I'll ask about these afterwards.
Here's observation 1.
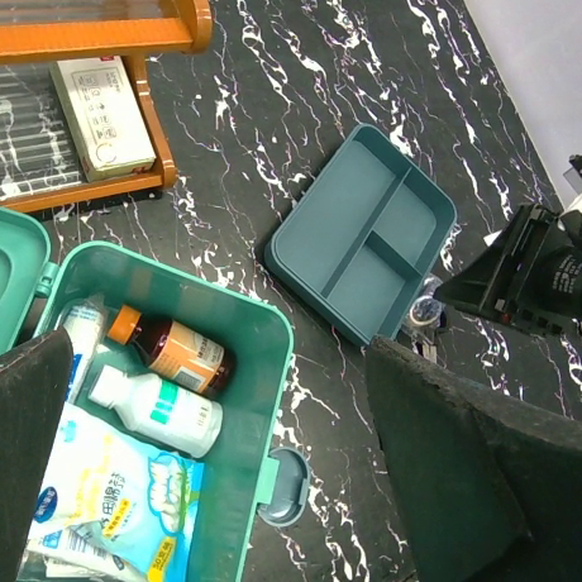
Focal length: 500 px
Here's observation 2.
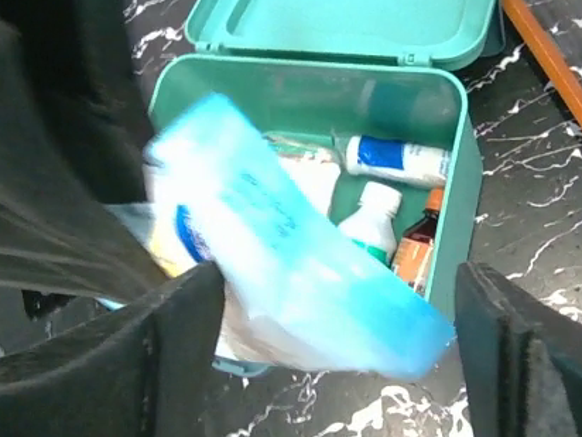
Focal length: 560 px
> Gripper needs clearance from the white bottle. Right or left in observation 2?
left
